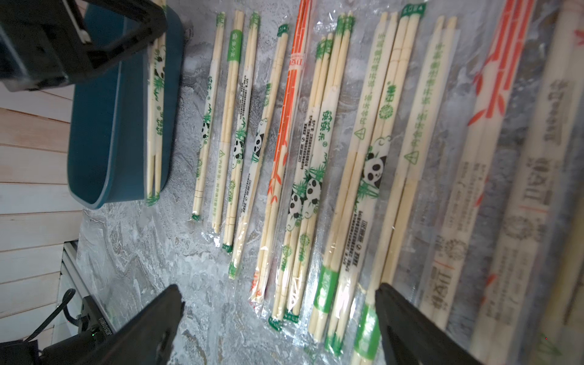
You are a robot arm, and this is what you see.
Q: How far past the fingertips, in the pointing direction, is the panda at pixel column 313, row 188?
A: 2.5 in along the approach axis.
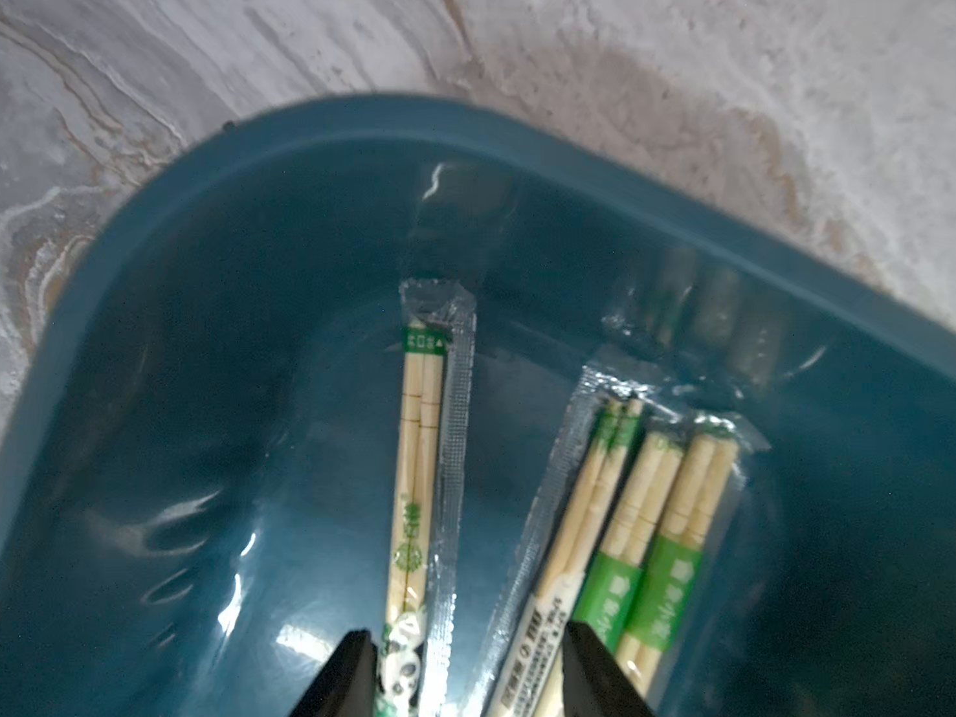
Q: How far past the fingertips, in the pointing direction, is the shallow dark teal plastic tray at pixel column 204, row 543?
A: 1.1 in along the approach axis.
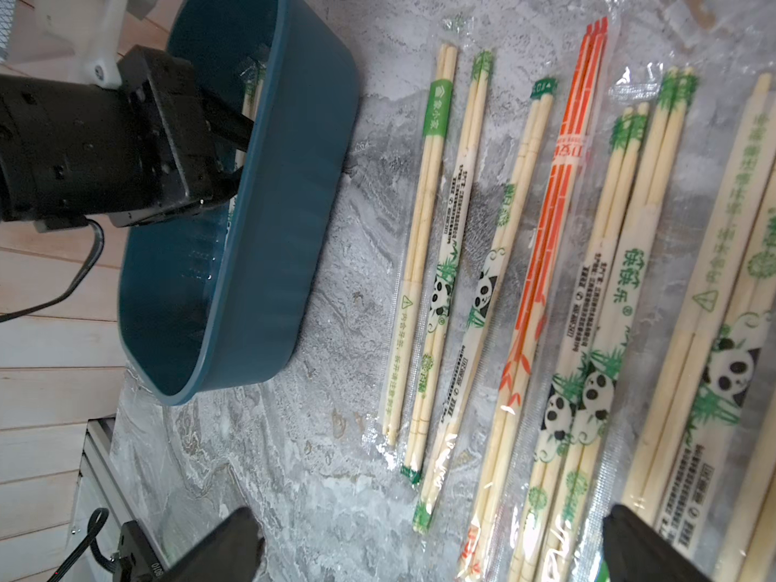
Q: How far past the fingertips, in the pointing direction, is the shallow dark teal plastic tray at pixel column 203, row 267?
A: 9.4 in along the approach axis.
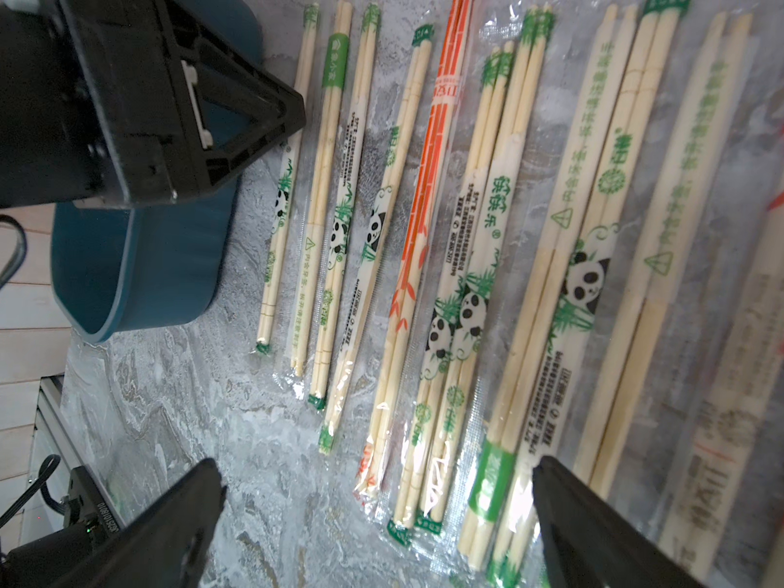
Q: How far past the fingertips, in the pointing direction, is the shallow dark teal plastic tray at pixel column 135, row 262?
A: 4.4 in along the approach axis.
